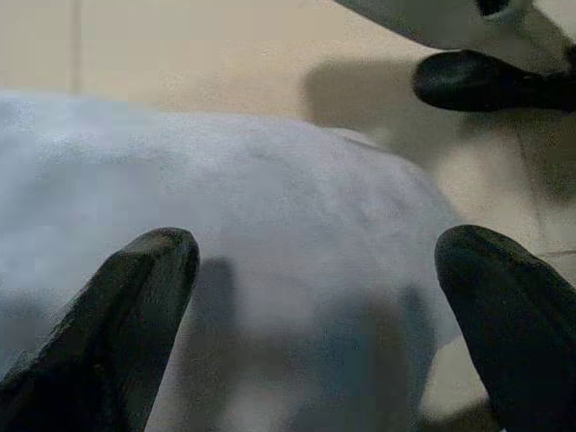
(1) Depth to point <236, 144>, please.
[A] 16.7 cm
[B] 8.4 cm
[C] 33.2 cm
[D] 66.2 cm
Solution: A
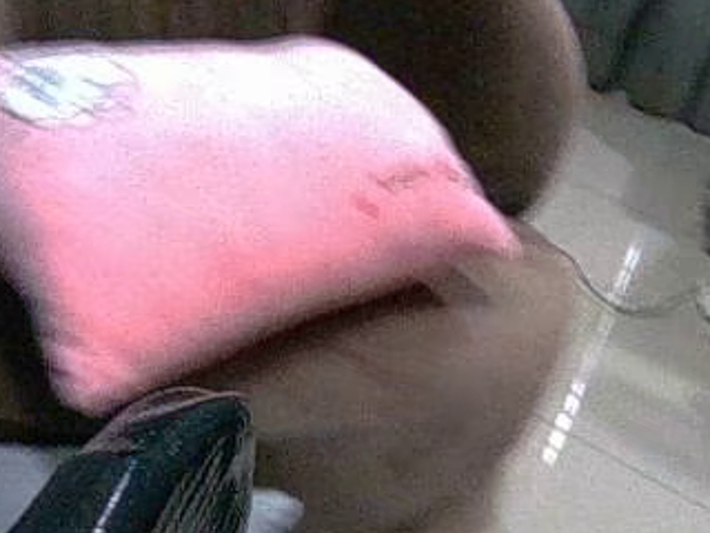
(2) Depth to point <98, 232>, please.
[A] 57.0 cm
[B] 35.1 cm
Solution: A
